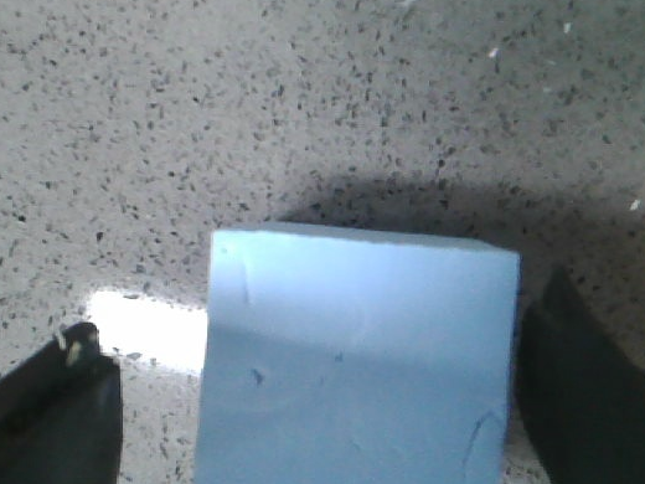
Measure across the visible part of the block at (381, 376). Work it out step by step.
Actual size: about 5.8 cm
Edges: (207, 362), (506, 386)
Apparent size = sqrt((506 - 207)^2 + (386 - 362)^2) = 300 px
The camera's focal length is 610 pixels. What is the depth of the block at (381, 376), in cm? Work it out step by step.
Distance = focal length * actual size / apparent size = 610 * 5.8 / 300 = 11.8 cm
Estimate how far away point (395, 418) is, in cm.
11.7
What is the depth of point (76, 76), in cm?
19.3
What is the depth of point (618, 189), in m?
0.168
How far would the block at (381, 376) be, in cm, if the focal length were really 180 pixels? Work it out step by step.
Distance = focal length * actual size / apparent size = 180 * 5.8 / 300 = 3.5 cm
